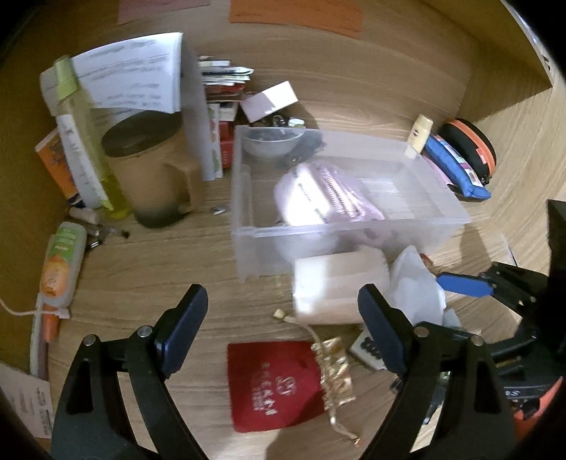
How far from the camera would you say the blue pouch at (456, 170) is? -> 29.8 centimeters
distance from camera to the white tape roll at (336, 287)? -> 14.0 centimeters
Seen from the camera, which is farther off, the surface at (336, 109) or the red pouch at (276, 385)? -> The surface at (336, 109)
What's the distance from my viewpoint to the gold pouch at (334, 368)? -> 13.5 centimeters
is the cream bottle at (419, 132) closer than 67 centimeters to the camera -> Yep
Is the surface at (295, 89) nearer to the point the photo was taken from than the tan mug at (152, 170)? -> Nope
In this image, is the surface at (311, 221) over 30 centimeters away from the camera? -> Nope
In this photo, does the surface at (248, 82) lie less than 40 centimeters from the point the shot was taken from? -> Yep
